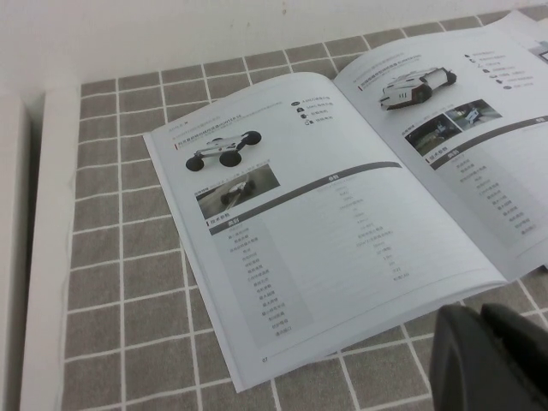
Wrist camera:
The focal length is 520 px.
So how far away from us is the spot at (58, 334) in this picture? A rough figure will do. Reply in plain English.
Depth: 38 centimeters.
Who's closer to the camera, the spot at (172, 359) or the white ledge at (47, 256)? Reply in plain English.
That's the spot at (172, 359).
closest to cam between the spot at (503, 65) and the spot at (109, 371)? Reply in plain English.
Pretty sure it's the spot at (109, 371).
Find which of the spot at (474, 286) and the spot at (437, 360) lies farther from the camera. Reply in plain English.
I think the spot at (474, 286).
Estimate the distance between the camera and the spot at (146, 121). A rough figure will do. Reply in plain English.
I'd say 54 centimeters.
